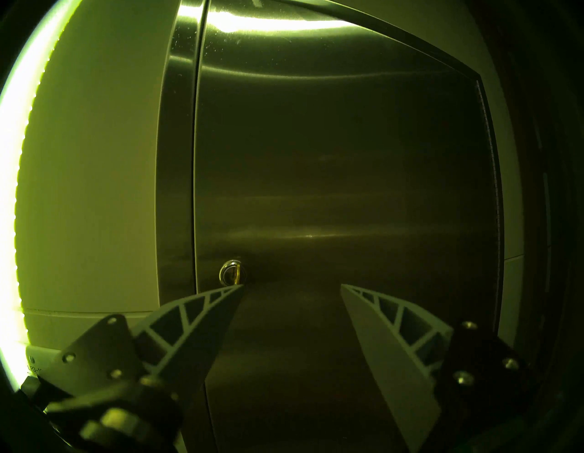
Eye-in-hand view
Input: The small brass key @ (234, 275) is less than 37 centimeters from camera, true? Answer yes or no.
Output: yes
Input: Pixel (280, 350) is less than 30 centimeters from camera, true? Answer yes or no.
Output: yes
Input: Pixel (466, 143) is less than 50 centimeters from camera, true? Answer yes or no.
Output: yes
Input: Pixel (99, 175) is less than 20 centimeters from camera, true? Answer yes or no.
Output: yes
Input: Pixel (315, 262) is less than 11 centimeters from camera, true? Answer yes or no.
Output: no
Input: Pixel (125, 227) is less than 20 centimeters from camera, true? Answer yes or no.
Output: yes
